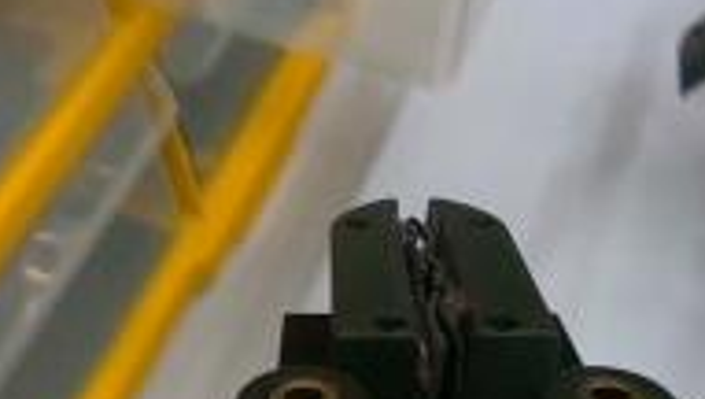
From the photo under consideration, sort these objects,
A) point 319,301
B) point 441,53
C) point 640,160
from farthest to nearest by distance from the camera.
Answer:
1. point 640,160
2. point 319,301
3. point 441,53

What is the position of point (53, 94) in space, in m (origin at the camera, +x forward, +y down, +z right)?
(0.206, -0.027, -0.077)

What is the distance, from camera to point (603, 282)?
0.310 m

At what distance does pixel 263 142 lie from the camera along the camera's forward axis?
0.325 metres

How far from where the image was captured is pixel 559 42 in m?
0.383

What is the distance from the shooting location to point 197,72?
0.246 meters

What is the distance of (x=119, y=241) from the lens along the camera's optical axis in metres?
0.259

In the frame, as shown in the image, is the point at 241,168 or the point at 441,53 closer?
the point at 441,53

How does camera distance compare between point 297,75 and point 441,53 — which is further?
point 297,75

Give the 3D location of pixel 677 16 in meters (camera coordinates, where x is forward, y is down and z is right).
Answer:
(0.389, -0.087, 0.154)

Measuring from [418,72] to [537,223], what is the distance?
14.0cm

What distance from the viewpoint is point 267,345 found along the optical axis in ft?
0.977

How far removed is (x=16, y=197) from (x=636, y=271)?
22.7cm

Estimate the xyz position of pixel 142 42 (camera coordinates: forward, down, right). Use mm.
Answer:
(226, -44, -59)

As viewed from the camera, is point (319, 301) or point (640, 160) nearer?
point (319, 301)

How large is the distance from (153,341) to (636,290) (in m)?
0.182

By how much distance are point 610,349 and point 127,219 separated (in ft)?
0.585

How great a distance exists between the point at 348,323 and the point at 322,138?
0.278m

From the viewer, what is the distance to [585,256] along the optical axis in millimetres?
317

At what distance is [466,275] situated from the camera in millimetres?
89

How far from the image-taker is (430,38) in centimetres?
19.7

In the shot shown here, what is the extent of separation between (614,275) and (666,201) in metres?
0.043

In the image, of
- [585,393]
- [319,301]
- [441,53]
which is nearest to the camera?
[585,393]
